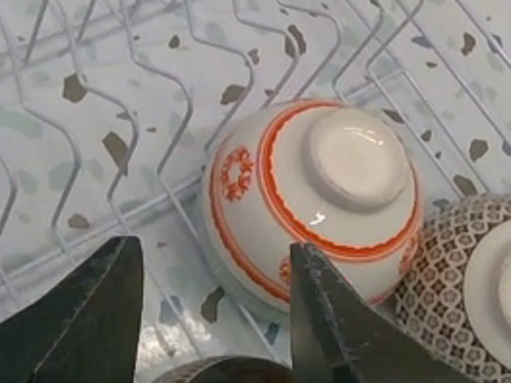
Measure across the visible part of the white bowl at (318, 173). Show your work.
Physical size ≈ 10.3 cm
Edges: (201, 213), (419, 194)
Apparent size = √((419 - 201)² + (213 - 194)²) = 219 px
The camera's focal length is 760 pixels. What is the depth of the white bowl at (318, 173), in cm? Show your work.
Distance from the camera = focal length × physical size / apparent size = 760 × 10.3 / 219 = 35.7 cm
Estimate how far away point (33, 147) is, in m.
0.40
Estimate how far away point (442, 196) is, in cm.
45.6
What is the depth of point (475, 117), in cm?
49.0
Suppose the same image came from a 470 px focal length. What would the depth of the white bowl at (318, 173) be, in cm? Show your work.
Distance from the camera = focal length × physical size / apparent size = 470 × 10.3 / 219 = 22.1 cm
